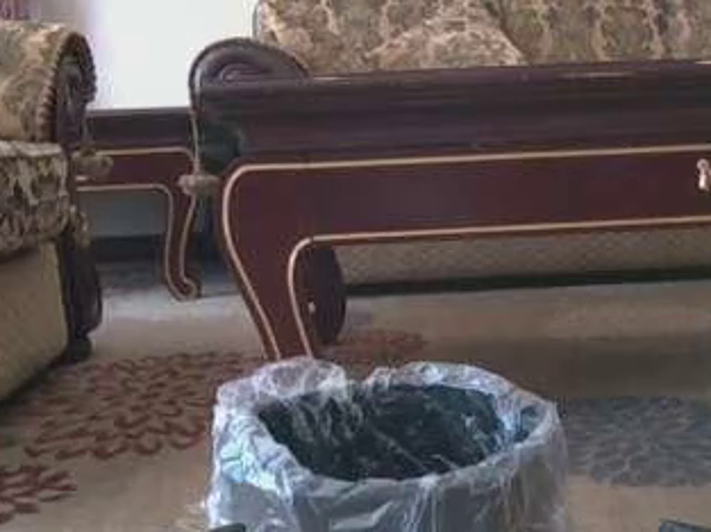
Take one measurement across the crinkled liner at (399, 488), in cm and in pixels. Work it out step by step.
Actual size ≈ 21.4 cm
Edges: (212, 488), (564, 488)
Size in the image = 564 − 212 = 352 px
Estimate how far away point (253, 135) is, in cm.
110.2
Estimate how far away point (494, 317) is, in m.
2.072
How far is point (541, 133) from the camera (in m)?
1.126
